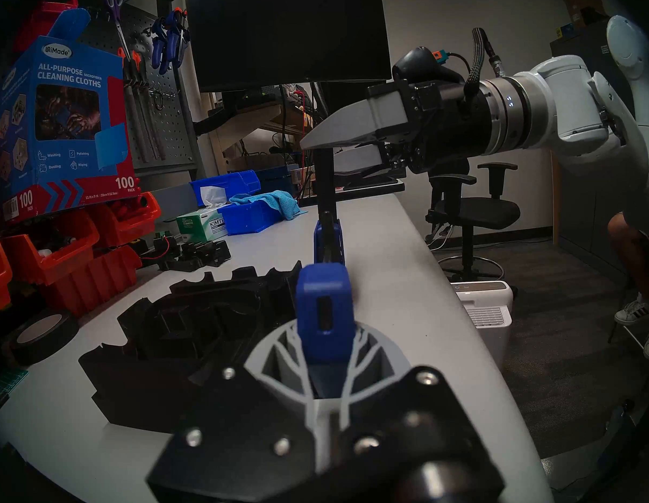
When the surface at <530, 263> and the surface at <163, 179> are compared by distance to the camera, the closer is the surface at <163, 179>.
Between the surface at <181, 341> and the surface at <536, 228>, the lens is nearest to the surface at <181, 341>.
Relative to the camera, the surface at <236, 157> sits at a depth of 125.0 cm.
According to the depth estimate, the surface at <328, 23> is 68.7 cm from the camera.
